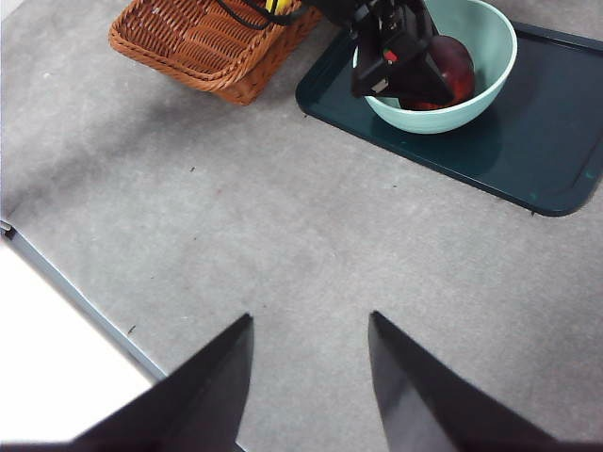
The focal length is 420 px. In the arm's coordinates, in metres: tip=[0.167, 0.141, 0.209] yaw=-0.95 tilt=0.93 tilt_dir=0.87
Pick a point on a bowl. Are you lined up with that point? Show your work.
Bowl: at (484, 95)
Where the gripper would land if it went straight down: (396, 407)
Gap right in the picture ≈ 0.087 m
Gap up in the picture ≈ 0.190 m
Picture right, in the arm's axes = (cos(yaw), sin(yaw)) = (cos(-0.95), sin(-0.95)) = (0.582, -0.813)
Picture up, in the arm's axes = (-sin(yaw), cos(yaw)) = (0.813, 0.582)
Move = gap right × picture right + gap up × picture up = 0.087 × (0.582, -0.813) + 0.190 × (0.813, 0.582) = (0.205, 0.040) m
New position = tip + move = (0.167, 0.141) + (0.205, 0.040) = (0.372, 0.181) m
Distance to move = √(0.205² + 0.040²) = 0.209 m
Lined up (within 0.02 m)? 0.209 ≥ 0.02, so no
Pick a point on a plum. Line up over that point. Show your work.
Plum: at (455, 62)
Where the gripper would land if it went straight down: (396, 407)
Gap right in the picture ≈ 0.073 m
Gap up in the picture ≈ 0.226 m
Picture right, in the arm's axes = (cos(yaw), sin(yaw)) = (cos(-0.95), sin(-0.95)) = (0.582, -0.813)
Picture up, in the arm's axes = (-sin(yaw), cos(yaw)) = (0.813, 0.582)
Move = gap right × picture right + gap up × picture up = 0.073 × (0.582, -0.813) + 0.226 × (0.813, 0.582) = (0.226, 0.072) m
New position = tip + move = (0.167, 0.141) + (0.226, 0.072) = (0.393, 0.213) m
Distance to move = √(0.226² + 0.072²) = 0.237 m
Lined up already (within 0.02 m)? 0.237 ≥ 0.02, so no
